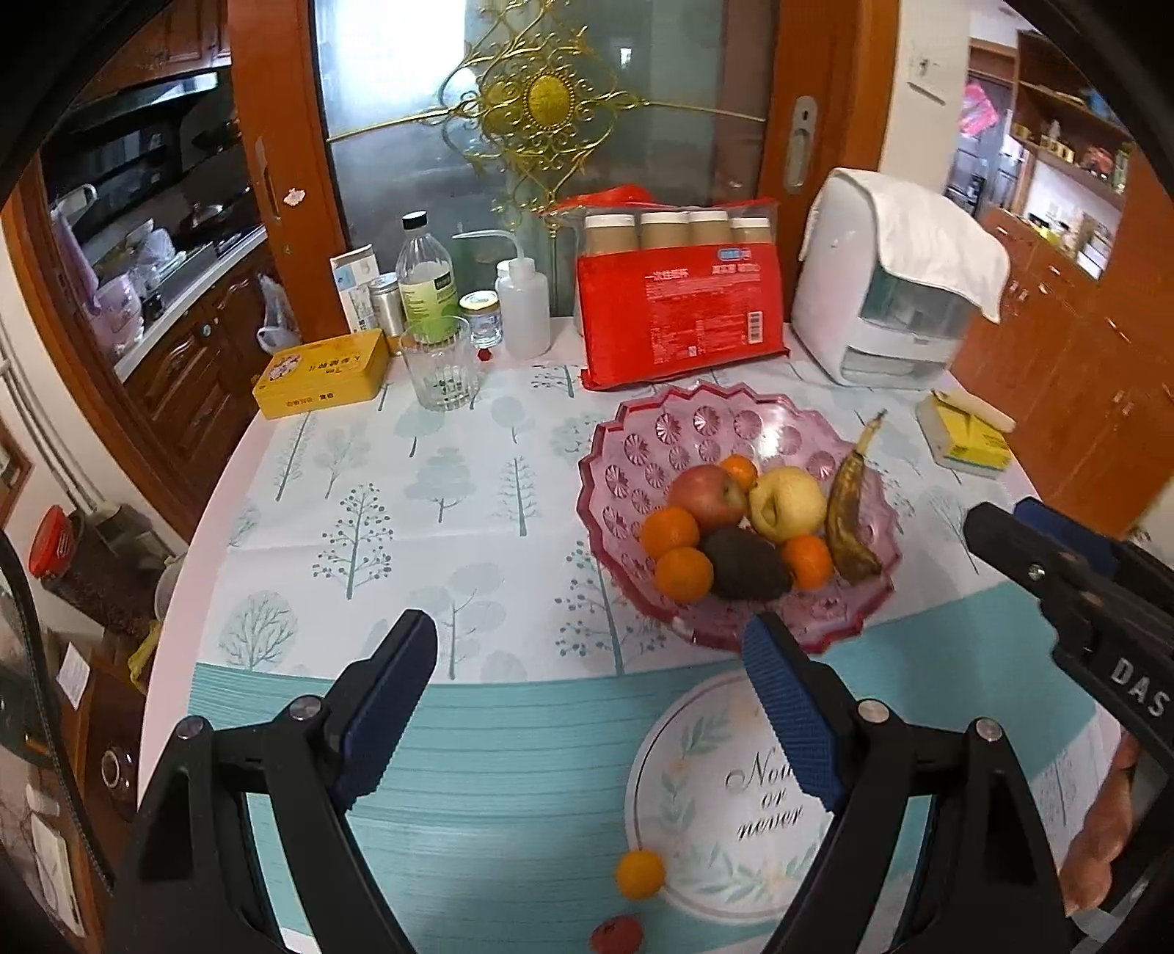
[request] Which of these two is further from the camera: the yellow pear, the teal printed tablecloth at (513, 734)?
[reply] the yellow pear
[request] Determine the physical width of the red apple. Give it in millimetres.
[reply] ~64 mm
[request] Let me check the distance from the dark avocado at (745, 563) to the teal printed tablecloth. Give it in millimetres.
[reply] ~210 mm
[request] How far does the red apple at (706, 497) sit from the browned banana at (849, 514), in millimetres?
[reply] ~126 mm
